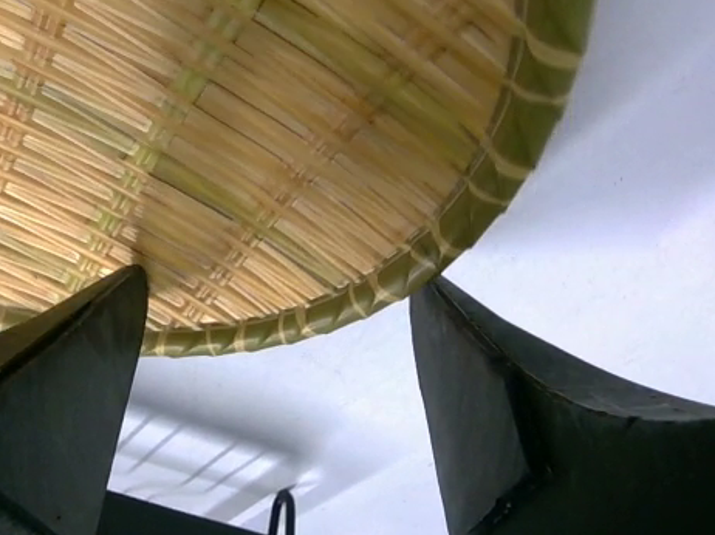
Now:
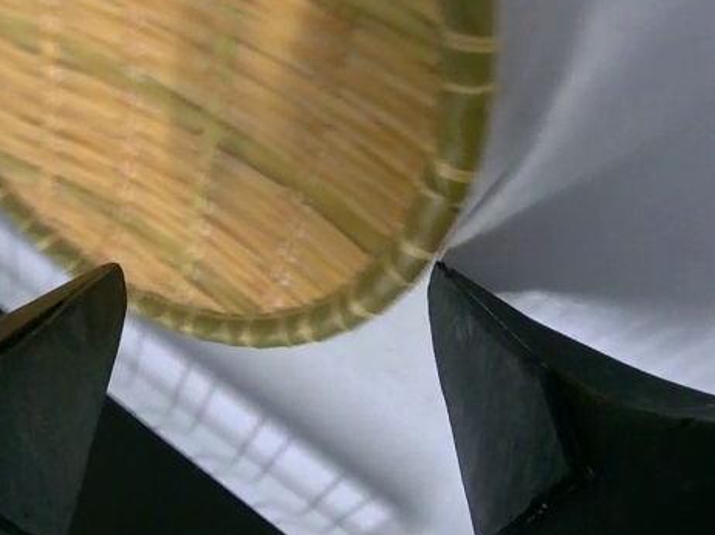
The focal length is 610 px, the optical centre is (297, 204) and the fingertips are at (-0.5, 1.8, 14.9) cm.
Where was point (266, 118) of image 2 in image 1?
[230, 160]
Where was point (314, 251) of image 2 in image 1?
[258, 278]
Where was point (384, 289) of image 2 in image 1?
[343, 317]
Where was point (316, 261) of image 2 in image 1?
[258, 286]
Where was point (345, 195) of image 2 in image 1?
[313, 238]
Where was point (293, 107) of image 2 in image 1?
[270, 157]
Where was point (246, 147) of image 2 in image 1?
[191, 180]
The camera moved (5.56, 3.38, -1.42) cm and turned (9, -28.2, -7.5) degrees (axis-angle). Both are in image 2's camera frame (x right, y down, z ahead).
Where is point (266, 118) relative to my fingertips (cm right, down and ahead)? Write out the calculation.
Match in image 1: (230, 160)
Lens distortion: small
Without the rotation = (230, 160) rotated by (-9, 28.2, 7.5) degrees = (543, 270)
Shift in x = 543 − 266 = 277 px
Pixels from centre = 543 − 297 = 246 px
Depth = (focal length × move right − pixels from centre × move ahead) ÷ shift = (610 × 5.56 − 246 × (-1.42)) ÷ 277 = (3391.6 − (-349.32)) ÷ 277 = 3740.92 ÷ 277 = 13.5 cm
Right of the camera = (x − centre x) × depth ÷ focal length = (266 − 297) × 13.5 ÷ 610 = -0.7 cm
Down from the camera = (y − centre y) × depth ÷ focal length = (118 − 204) × 13.5 ÷ 610 = -1.9 cm
Offset = (right, down, depth) − fingertips = (-0.7, -1.9, 13.5) − (-0.5, 1.8, 14.9) = (-0.2, -3.7, -1.4) cm
If I closed now, would that point be between the fingertips? no
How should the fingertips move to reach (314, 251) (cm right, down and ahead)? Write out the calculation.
Match in image 1: (258, 278)
Lens distortion: small
Without the rotation = (258, 278) rotated by (-9, 28.2, 7.5) degrees = (561, 407)
Shift in x = 561 − 314 = 247 px
Pixels from centre = 561 − 297 = 264 px
Depth = (focal length × move right − pixels from centre × move ahead) ÷ shift = (610 × 5.56 − 264 × (-1.42)) ÷ 247 = (3391.6 − (-374.88)) ÷ 247 = 3766.48 ÷ 247 = 15.2 cm
Right of the camera = (x − centre x) × depth ÷ focal length = (314 − 297) × 15.2 ÷ 610 = 0.4 cm
Down from the camera = (y − centre y) × depth ÷ focal length = (251 − 204) × 15.2 ÷ 610 = 1.2 cm
Offset = (right, down, depth) − fingertips = (0.4, 1.2, 15.2) − (-0.5, 1.8, 14.9) = (0.9, -0.6, 0.3) cm
If I closed now, would that point be between the fingertips? maybe
